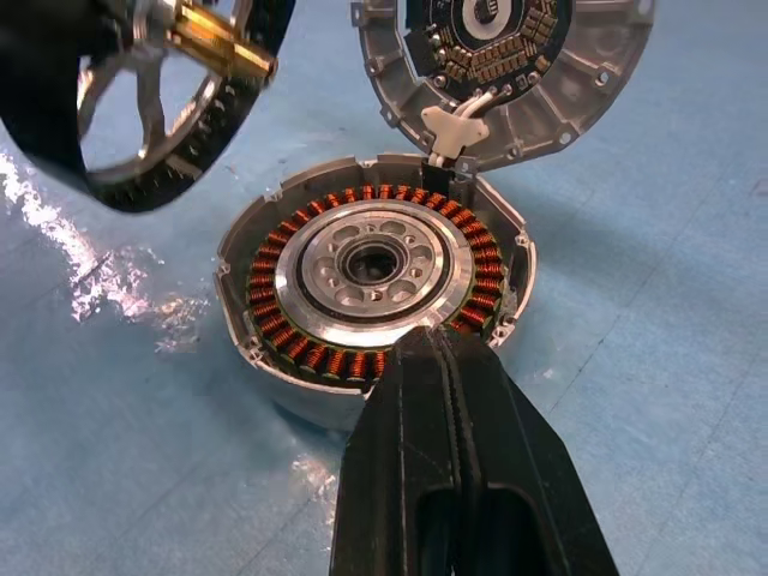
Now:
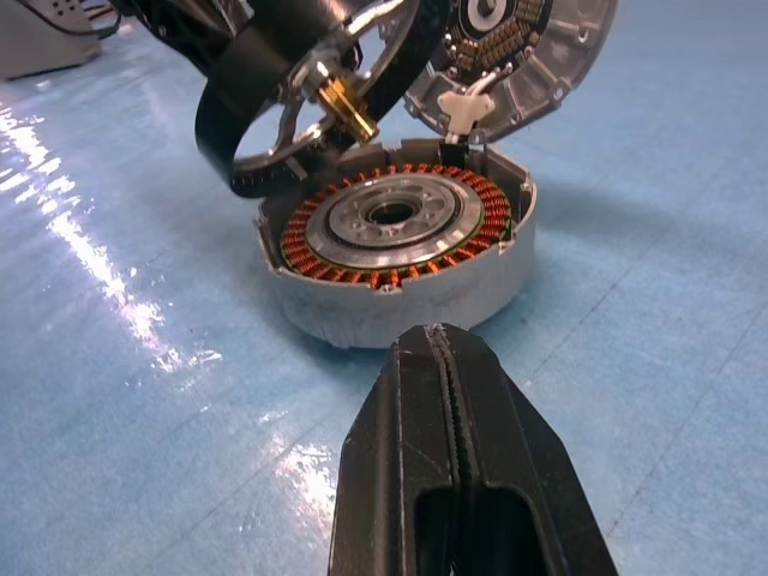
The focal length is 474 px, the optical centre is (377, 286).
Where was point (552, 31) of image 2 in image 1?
[564, 63]
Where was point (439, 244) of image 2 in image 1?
[429, 317]
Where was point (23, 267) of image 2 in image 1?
out of view
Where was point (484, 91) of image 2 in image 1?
[477, 114]
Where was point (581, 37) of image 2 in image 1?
[598, 80]
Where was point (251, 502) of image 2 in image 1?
out of view
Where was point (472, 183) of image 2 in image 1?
[459, 220]
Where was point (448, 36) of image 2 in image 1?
[436, 36]
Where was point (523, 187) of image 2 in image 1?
[519, 241]
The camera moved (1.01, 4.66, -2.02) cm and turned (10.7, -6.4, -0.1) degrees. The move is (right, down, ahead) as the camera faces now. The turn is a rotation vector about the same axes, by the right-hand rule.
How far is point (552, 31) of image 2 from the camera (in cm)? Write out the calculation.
Match in image 1: (564, 63)
Lens distortion: small
Without the rotation = (564, 63) rotated by (-10.7, 6.4, 0.1) degrees = (613, 156)
Parallax in y = 156 - 31 = 125 px
Pixels from centre = 156 - 286 = -130 px
Depth = (focal length × move down - pixels from centre × move ahead) / parallax = (474 × 4.66 - (-130) × (-2.02)) / 125 = (2208.84 - 262.6) / 125 = 1946.24 / 125 = 15.6 cm
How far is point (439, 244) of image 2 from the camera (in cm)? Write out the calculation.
Match in image 1: (429, 317)
Lens distortion: small
Without the rotation = (429, 317) rotated by (-10.7, 6.4, 0.1) degrees = (486, 410)
Parallax in y = 410 - 244 = 166 px
Pixels from centre = 410 - 286 = 124 px
Depth = (focal length × move down - pixels from centre × move ahead) / parallax = (474 × 4.66 - 124 × (-2.02)) / 166 = (2208.84 - (-250.48)) / 166 = 2459.32 / 166 = 14.8 cm
